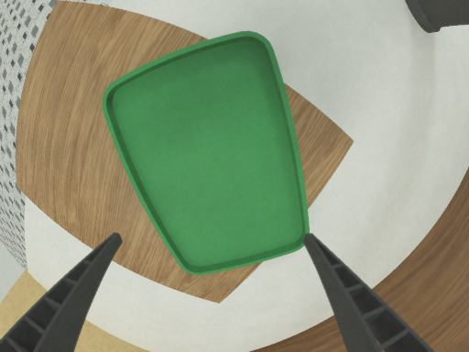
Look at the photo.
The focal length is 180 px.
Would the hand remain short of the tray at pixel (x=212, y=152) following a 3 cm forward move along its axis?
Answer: Yes
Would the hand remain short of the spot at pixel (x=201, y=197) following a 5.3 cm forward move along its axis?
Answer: Yes
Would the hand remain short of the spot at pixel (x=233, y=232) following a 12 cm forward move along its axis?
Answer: No
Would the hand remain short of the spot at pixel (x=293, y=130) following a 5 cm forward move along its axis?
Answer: Yes
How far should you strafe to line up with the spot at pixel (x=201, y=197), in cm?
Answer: Left 1.5 cm
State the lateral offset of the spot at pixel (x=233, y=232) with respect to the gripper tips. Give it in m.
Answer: Right 0.016 m
